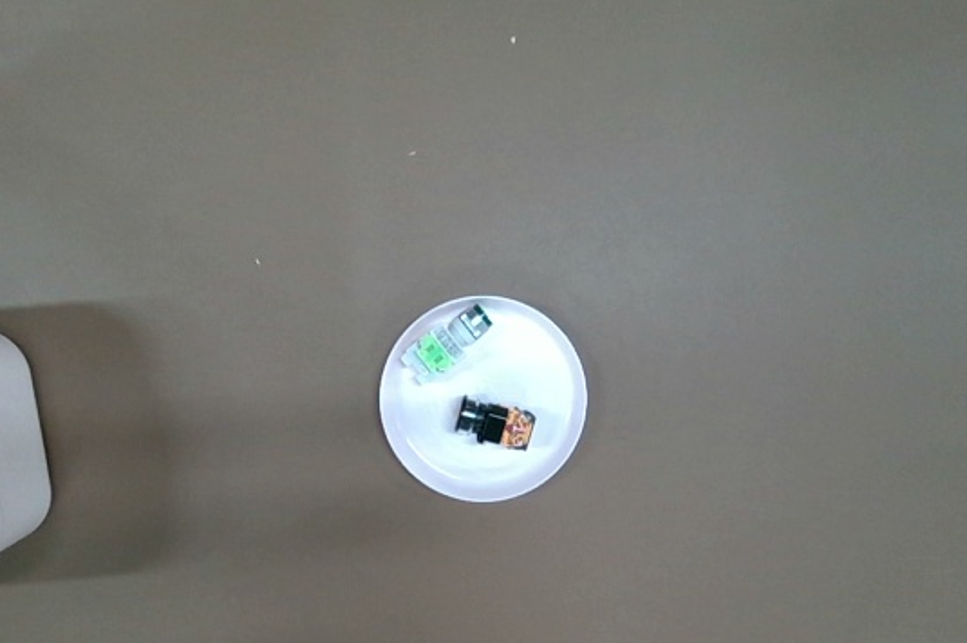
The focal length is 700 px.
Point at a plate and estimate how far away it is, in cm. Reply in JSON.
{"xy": [535, 378], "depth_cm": 63.7}
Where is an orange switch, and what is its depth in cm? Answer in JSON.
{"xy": [496, 423], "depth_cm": 62.1}
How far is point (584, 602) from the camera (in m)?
0.669
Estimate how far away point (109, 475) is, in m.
0.659
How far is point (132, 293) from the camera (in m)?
0.635
